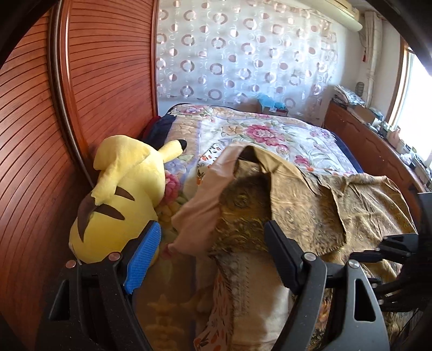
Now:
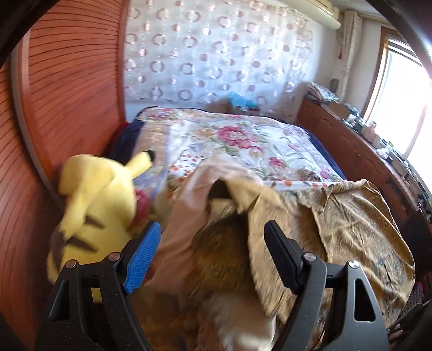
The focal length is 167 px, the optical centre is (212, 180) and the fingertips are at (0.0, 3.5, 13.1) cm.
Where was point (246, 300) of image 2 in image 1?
[265, 261]
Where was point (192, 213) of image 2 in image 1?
[220, 179]
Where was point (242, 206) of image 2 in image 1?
[266, 168]
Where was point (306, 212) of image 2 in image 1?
[326, 194]
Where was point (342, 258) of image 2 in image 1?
[360, 243]
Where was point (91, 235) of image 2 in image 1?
[120, 205]
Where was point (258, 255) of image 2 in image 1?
[279, 215]
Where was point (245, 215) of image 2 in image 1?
[268, 176]
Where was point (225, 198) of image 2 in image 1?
[252, 161]
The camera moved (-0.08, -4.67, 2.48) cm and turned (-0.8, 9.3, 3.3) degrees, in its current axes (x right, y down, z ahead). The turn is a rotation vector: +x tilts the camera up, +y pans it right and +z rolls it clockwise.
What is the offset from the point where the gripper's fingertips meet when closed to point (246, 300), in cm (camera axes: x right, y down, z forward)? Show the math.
In image 1: (265, 261)
Lens distortion: too large to triangulate
Estimated depth ≈ 14.1 cm
Right of the camera ≈ 3.7 cm
Down from the camera ≈ 12.7 cm
From the fingertips = (right, down, depth) - fingertips = (3.7, 12.7, 14.1) - (0.0, 3.5, 13.1) = (3.7, 9.2, 1.0) cm
Between the fingers? no
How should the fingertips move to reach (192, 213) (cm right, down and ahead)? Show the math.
In image 1: (220, 179)
Lens distortion: small
Corrected for the turn = (220, 179) rotated by (0.8, -9.3, -3.3) degrees = (193, 177)
Parallax in y = 177 - 213 = -36 px
Pixels from centre = 177 - 180 = -3 px
Depth = (focal length * move down - pixels from centre * move ahead) / parallax = (167 * (-4.67) - (-3) * 2.48) / (-36) = (-779.89 - (-7.44)) / (-36) = -772.45 / (-36) = 21.5 cm
Right of the camera ≈ -2.6 cm
Down from the camera ≈ 4.4 cm
From the fingertips = (right, down, depth) - fingertips = (-2.6, 4.4, 21.5) - (0.0, 3.5, 13.1) = (-2.6, 0.9, 8.4) cm
Between the fingers? no
